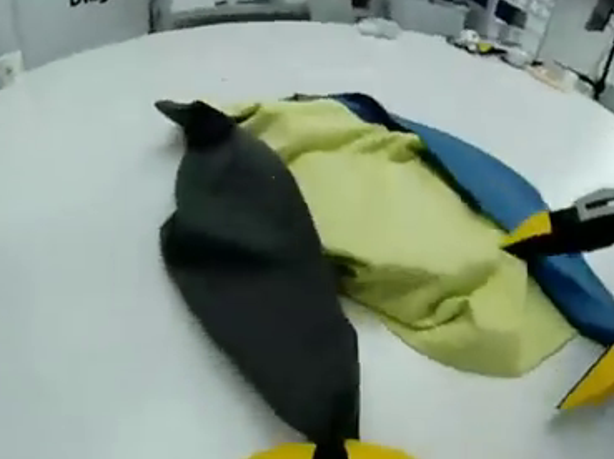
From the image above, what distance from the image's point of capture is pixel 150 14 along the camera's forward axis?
1.971 metres

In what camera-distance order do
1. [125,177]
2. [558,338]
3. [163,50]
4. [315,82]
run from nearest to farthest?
[558,338]
[125,177]
[315,82]
[163,50]

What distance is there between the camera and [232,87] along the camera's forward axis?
0.450 m

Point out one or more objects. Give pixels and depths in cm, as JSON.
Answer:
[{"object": "yellow-green garment", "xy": [385, 225], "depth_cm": 22.6}, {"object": "blue template", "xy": [503, 183], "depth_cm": 28.8}, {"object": "round white table", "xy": [44, 316], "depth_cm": 16.6}]

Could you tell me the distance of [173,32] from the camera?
82.7 cm

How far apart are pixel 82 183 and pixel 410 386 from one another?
298 millimetres

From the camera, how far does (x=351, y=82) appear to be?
20.20 inches

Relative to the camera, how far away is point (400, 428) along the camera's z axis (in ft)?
0.470

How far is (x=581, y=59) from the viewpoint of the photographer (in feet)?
10.925

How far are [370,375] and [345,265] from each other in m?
0.062

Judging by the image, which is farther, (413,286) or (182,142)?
(182,142)

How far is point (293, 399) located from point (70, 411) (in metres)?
0.116

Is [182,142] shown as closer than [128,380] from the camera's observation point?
No

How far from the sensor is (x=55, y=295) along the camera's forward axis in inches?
7.04

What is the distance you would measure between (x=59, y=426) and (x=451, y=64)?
3.375 ft

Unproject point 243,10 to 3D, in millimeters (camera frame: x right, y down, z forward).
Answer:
(-408, -1367, 1867)

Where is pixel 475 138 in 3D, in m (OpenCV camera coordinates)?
(0.216, -0.126, 0.418)

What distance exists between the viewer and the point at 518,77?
99.3cm
